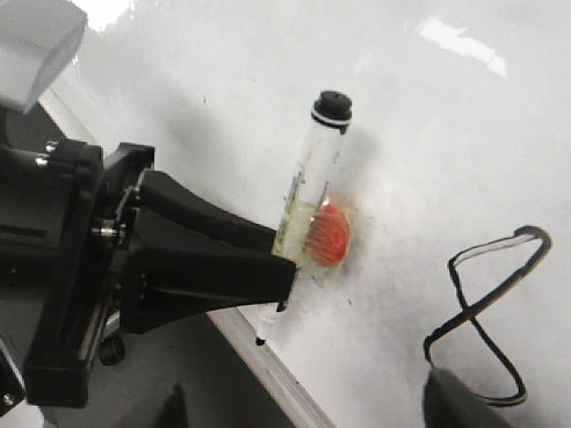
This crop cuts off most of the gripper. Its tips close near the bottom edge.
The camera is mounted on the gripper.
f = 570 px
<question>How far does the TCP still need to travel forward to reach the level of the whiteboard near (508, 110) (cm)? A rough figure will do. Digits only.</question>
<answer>11</answer>
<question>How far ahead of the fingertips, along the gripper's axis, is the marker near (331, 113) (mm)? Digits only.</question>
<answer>118</answer>
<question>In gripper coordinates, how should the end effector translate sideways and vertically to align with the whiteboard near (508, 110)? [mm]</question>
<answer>right by 76, up by 49</answer>
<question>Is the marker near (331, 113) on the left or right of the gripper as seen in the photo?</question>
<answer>right</answer>
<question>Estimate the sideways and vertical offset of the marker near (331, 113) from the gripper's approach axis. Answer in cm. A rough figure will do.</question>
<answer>right by 1, up by 5</answer>
